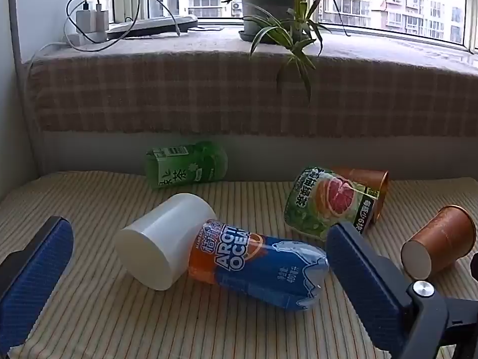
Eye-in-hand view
The distance from the camera to the white cup at (x=158, y=241) is 262 mm.
The width of the green tea bottle at (x=186, y=163) is 58 mm.
The blue Arctic Ocean bottle at (x=261, y=268) lies at a distance from the green grapefruit bottle at (x=329, y=201) of about 114 mm.
When the copper cup at (x=439, y=241) and the potted plant at (x=274, y=2) are compared by camera distance, the farther is the potted plant.
In this photo, of the green tea bottle at (x=186, y=163) and the blue Arctic Ocean bottle at (x=261, y=268), the more distant one is the green tea bottle.
Taking its longest dimension, the green tea bottle at (x=186, y=163) measures about 123 mm.
